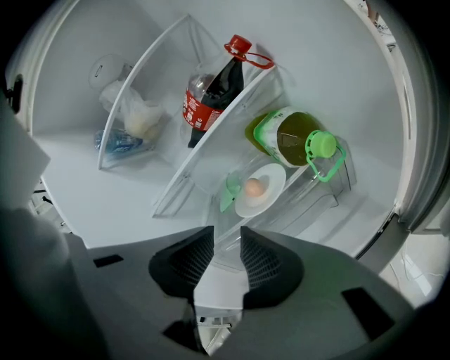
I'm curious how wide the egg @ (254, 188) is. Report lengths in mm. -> Something like 44mm.
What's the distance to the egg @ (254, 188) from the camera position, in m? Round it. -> Around 0.23m.
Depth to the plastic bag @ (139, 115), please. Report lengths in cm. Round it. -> Roughly 24cm.
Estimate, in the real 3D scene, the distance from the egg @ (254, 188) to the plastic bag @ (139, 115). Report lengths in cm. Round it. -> That's roughly 38cm.
